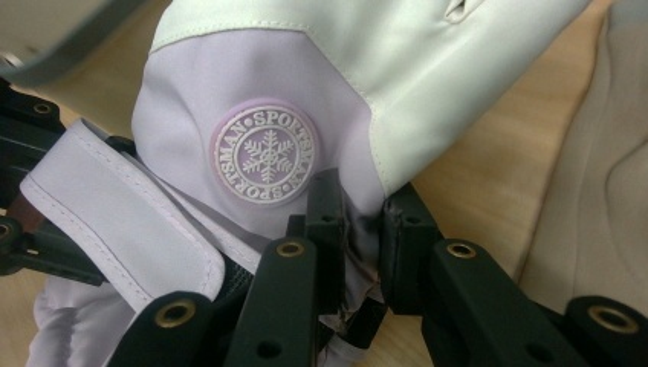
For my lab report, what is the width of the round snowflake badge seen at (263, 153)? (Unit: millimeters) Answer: For the round snowflake badge seen at (263, 153), the width is 25 mm.
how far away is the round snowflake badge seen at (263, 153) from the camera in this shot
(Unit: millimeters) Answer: The image puts the round snowflake badge seen at (263, 153) at a depth of 83 mm.
